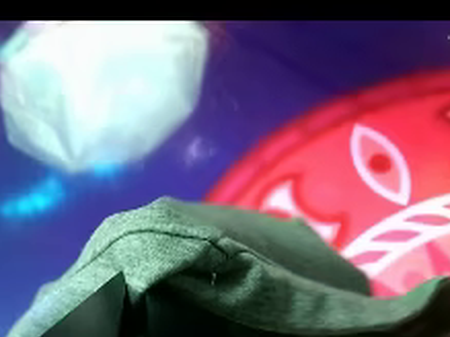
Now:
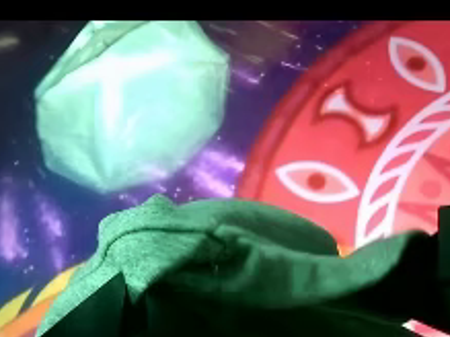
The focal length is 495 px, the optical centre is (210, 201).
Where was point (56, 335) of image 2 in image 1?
on the gripper
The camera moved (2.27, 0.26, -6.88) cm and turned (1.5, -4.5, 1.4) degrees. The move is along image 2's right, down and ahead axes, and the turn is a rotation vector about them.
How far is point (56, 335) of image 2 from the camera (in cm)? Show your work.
Same point in image 1: it moves with the camera, so can't triangulate
Depth ~ 11.1 cm
